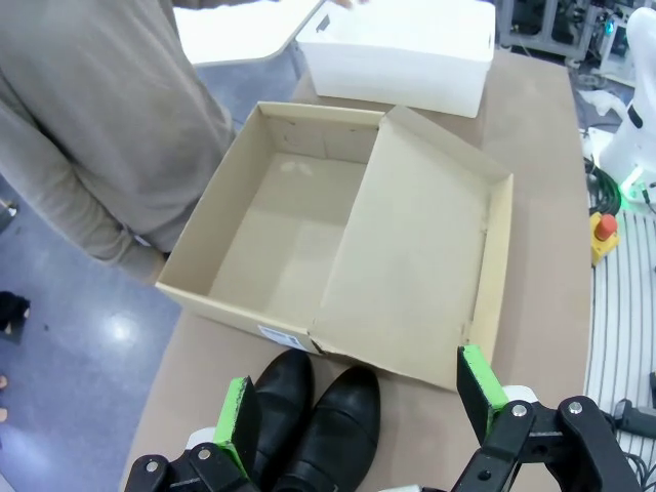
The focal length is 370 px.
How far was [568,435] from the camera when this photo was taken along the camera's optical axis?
75 millimetres

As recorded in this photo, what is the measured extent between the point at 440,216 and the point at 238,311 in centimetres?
29.8

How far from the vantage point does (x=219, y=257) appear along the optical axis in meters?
0.561

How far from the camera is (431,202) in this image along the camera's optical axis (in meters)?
0.499

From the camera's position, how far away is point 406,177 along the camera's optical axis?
49.0cm

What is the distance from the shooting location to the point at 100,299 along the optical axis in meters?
1.583

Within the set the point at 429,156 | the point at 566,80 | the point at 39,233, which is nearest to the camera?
the point at 429,156

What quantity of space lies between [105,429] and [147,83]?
1.496 metres

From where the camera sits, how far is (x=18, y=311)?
160.1cm

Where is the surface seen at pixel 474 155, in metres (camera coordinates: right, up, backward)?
(0.216, 0.171, -0.531)

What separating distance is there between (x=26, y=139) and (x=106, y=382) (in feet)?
4.639

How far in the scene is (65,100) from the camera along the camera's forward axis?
1.158 ft

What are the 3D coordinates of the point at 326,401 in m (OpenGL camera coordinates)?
(-0.010, -0.164, -0.427)

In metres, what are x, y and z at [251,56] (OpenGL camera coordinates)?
(-0.229, 0.574, -0.892)

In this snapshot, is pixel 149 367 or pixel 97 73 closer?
pixel 97 73

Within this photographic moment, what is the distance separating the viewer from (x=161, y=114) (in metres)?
0.490

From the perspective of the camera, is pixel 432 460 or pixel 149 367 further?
pixel 149 367

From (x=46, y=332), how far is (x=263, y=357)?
181.5 cm

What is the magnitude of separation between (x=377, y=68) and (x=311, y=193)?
26.8 cm

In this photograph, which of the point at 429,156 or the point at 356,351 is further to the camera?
the point at 429,156

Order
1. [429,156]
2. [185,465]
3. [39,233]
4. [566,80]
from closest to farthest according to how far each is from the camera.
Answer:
[185,465], [429,156], [566,80], [39,233]

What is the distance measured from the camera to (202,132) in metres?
0.581

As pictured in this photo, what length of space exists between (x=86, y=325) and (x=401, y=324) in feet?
5.662
